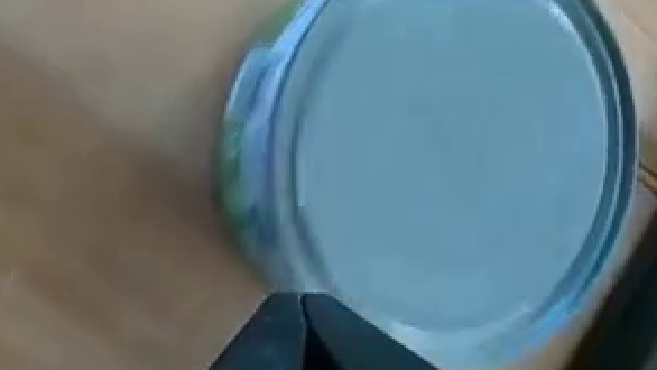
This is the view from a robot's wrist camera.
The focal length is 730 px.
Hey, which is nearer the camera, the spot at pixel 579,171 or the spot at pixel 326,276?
Measured from the camera, the closer of the spot at pixel 579,171 and the spot at pixel 326,276 is the spot at pixel 326,276.
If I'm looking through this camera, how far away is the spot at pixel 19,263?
Relative to the camera, the spot at pixel 19,263 sits at a depth of 136mm.
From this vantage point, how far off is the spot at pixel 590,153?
Judging by eye, the spot at pixel 590,153 is 158mm from the camera.
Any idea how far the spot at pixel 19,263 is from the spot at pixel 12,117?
The distance separating the spot at pixel 19,263 and the spot at pixel 12,117 is roughly 28mm.
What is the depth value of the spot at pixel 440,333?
Relative to the camera, the spot at pixel 440,333 sits at a depth of 143mm.
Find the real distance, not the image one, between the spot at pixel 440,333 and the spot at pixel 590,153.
Straight-line distance, the spot at pixel 440,333 to the spot at pixel 590,153: 50mm.
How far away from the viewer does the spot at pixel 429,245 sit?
Measured from the camera, the spot at pixel 429,245 is 140mm away.
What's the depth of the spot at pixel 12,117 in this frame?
Measured from the camera, the spot at pixel 12,117 is 133mm away.
